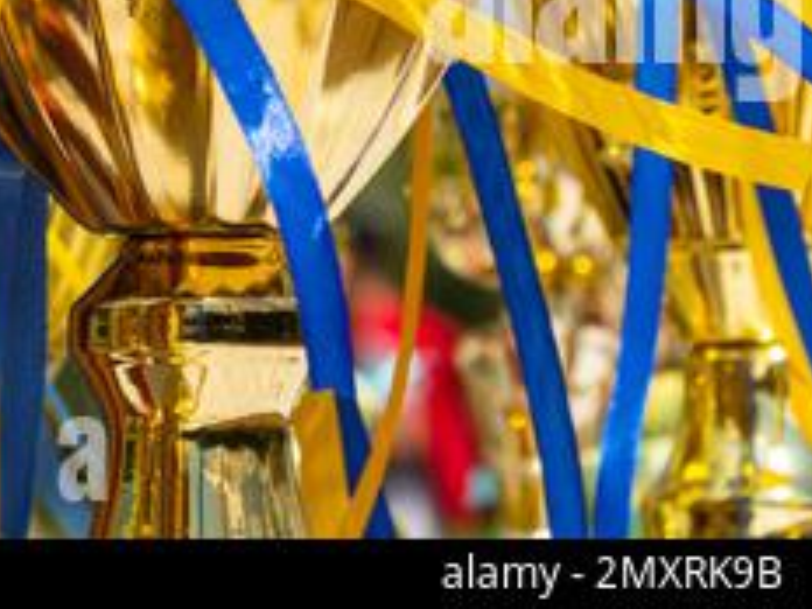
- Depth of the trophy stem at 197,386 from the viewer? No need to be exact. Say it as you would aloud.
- One hundred fifty-three centimetres.
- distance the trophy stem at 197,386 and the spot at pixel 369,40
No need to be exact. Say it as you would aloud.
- Nine centimetres.
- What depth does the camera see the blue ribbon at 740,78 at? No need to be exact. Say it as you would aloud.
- One hundred seventy-nine centimetres.
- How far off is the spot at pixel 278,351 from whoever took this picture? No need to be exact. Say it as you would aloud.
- One hundred fifty-three centimetres.
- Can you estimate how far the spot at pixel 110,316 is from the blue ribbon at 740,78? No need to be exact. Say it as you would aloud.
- Thirty centimetres.
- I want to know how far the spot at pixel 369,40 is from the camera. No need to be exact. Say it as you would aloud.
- One hundred fifty-four centimetres.
